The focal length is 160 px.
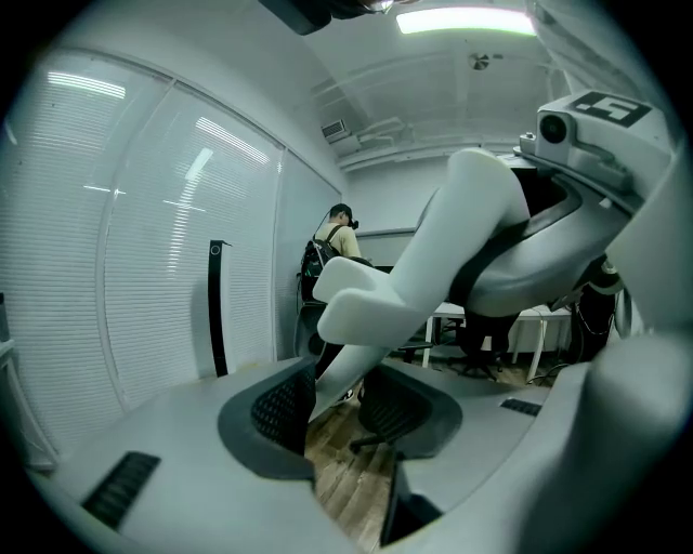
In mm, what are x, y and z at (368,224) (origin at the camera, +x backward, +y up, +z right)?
(-2433, 823, 382)

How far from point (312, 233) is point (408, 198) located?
4.923 ft

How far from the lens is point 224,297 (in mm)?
725

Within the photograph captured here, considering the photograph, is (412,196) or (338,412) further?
(412,196)

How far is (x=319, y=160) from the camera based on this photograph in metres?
1.86

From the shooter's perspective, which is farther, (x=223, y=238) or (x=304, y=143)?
(x=304, y=143)

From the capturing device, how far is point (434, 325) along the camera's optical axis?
7.318ft

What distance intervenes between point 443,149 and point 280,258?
2.46 metres

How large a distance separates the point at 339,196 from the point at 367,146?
0.90m

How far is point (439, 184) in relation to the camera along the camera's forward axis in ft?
6.40

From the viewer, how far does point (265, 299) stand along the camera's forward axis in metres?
1.27

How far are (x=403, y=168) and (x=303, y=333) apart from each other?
2.65 m

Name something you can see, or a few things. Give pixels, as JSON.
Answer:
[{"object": "person", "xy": [339, 233]}, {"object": "thin shaft", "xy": [339, 372]}, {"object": "handle", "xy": [432, 249]}]

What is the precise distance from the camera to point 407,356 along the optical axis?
0.99 metres

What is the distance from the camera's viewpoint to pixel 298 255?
161.0cm

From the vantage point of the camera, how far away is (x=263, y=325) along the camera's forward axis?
124.7 cm

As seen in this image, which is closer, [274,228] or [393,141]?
[274,228]

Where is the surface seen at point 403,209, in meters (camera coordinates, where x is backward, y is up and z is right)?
(-2.202, 0.999, 0.865)
